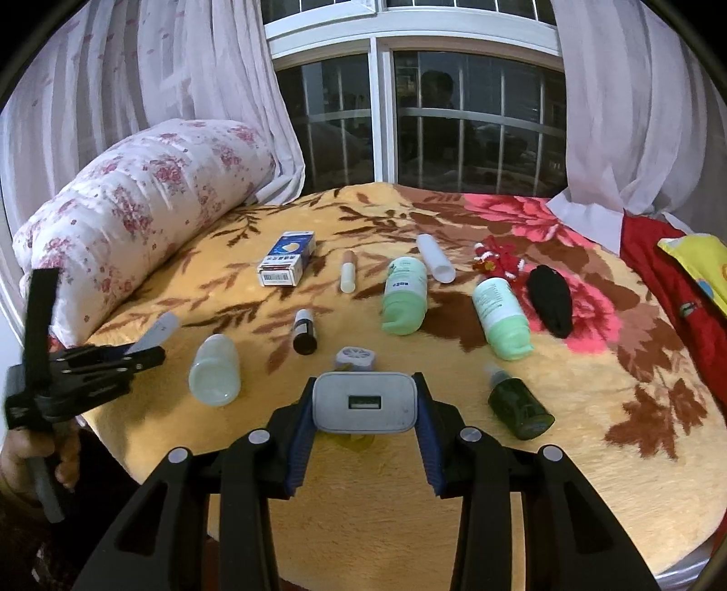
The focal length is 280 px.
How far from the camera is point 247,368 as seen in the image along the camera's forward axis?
0.24 meters

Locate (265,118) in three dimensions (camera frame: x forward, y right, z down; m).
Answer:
(0.549, -0.258, -0.503)

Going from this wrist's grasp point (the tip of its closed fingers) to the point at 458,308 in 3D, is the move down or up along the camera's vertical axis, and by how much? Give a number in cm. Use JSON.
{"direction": "up", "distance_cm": 4.5}

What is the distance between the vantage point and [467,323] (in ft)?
0.97

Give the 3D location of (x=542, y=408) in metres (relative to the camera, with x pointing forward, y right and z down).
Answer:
(0.160, 0.124, 0.066)

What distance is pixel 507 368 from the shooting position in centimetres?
24.0

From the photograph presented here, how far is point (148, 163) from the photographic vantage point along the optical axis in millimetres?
330

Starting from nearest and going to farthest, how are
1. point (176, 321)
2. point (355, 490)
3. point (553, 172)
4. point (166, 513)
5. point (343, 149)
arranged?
point (166, 513)
point (355, 490)
point (176, 321)
point (553, 172)
point (343, 149)

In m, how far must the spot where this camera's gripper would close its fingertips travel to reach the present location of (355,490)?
0.07

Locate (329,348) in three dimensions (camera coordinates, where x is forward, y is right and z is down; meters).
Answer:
(0.274, -0.036, 0.032)

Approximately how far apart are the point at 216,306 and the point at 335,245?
209mm

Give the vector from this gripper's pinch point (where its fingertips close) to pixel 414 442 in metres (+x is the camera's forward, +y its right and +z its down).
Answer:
(0.042, 0.031, 0.048)

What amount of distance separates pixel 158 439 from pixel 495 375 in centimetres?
29.0

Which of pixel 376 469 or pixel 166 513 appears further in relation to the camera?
pixel 376 469

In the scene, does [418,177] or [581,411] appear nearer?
[581,411]

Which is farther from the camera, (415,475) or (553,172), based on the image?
(553,172)

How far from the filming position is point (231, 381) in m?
0.19

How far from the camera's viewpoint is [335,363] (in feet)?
0.81

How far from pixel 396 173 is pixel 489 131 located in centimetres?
28.4

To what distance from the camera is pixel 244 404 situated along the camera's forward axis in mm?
198

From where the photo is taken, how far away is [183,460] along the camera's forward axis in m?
0.06

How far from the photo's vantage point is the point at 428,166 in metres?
0.67

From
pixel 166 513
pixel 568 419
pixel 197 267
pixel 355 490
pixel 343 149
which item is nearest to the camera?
pixel 166 513

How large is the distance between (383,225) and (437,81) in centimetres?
45.9

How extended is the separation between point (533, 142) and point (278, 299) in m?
0.72

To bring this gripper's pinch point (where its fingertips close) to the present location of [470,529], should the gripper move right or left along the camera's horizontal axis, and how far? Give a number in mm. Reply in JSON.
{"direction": "right", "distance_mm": 21}

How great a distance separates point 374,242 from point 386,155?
0.948 feet
